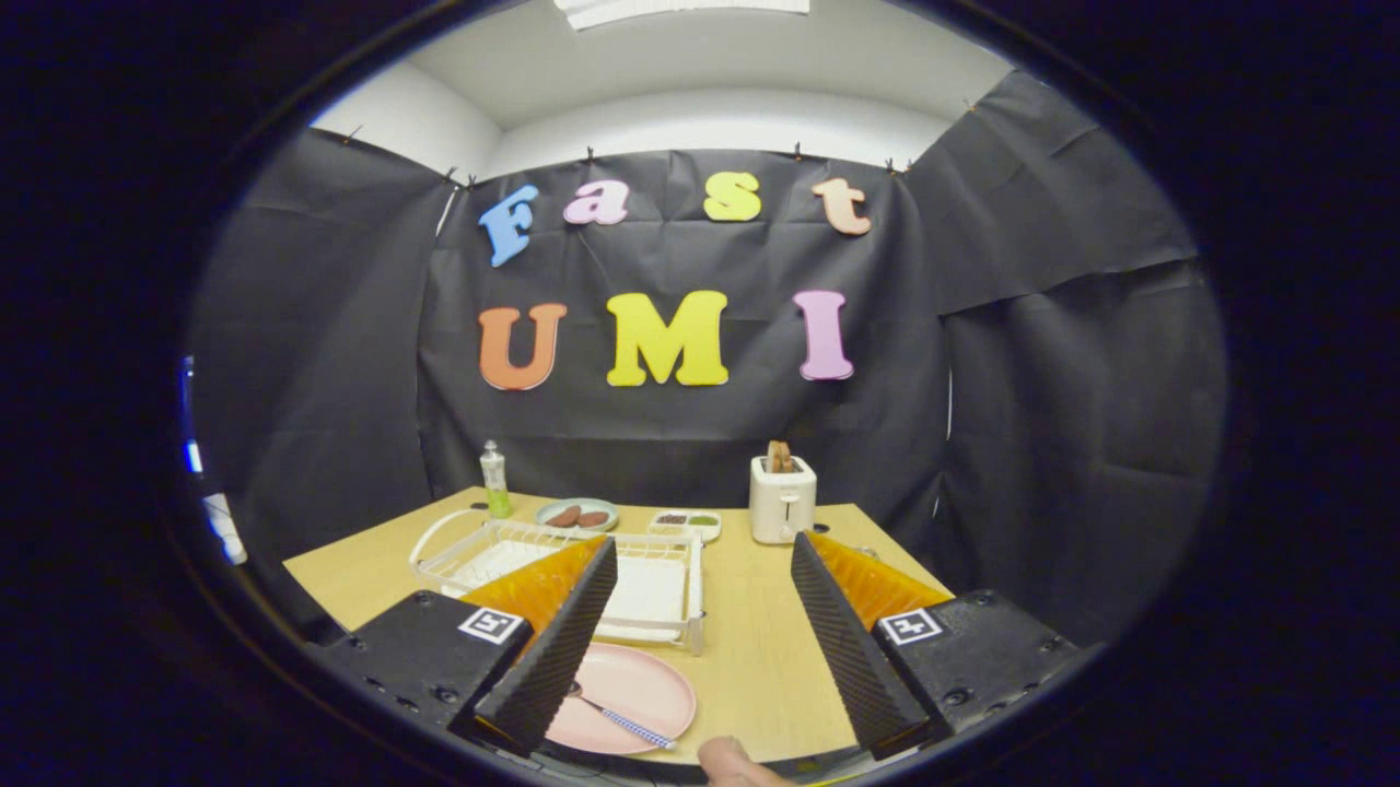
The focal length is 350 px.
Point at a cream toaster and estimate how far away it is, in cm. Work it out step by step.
Pixel: (780, 490)
Edges: (749, 500), (815, 500)
Size in the image = 815 - 749 = 66 px
Actual size ≈ 12.7 cm
Depth = focal length * actual size / size in the image = 350 * 12.7 / 66 = 67.3 cm
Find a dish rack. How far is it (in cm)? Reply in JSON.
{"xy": [653, 613], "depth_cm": 39.2}
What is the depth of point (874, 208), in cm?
98.0
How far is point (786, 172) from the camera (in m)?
0.998
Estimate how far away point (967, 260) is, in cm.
77.4
